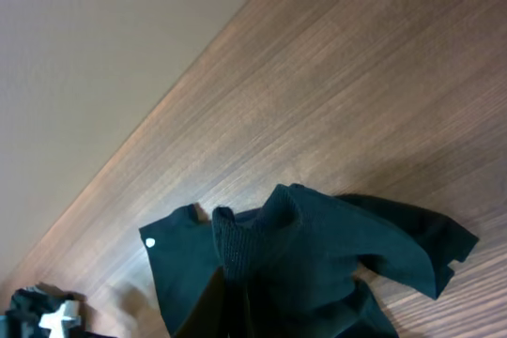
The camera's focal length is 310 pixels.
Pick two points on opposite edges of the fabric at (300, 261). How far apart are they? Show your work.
Real size ≈ 49.2 cm
Opposite edges: (150, 262), (463, 260)
Size in the image = √((463 − 150)² + (262 − 260)²) = 313 px
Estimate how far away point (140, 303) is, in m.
0.601
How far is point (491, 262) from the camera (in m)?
0.315
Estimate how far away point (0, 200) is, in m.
0.646
